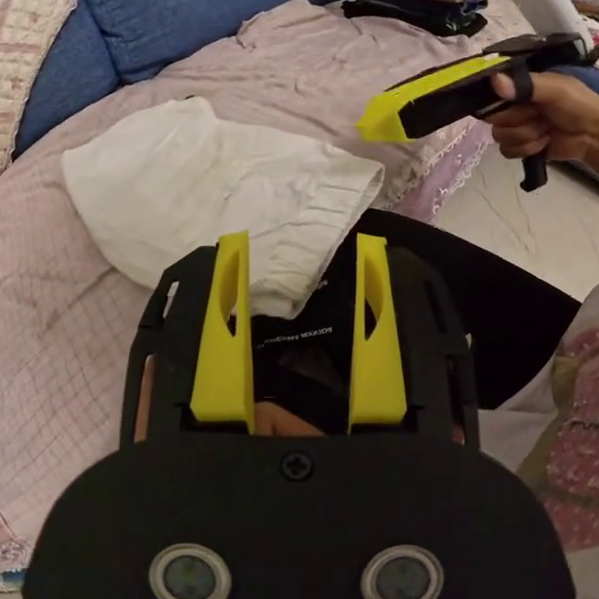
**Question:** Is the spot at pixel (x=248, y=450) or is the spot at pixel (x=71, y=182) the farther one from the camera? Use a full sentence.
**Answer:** Of the spot at pixel (x=248, y=450) and the spot at pixel (x=71, y=182), the one sitting further away is the spot at pixel (x=71, y=182).

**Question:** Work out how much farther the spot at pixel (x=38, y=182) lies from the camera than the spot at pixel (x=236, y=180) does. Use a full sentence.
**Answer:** The front-to-back separation from the spot at pixel (x=236, y=180) back to the spot at pixel (x=38, y=182) is 121 mm.

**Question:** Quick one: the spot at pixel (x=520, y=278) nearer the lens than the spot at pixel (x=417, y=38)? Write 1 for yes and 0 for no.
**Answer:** 1

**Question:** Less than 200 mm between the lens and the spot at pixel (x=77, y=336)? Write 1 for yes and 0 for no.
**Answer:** 0

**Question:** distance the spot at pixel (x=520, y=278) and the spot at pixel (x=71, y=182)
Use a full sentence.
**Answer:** The distance separating the spot at pixel (x=520, y=278) and the spot at pixel (x=71, y=182) is roughly 938 mm.

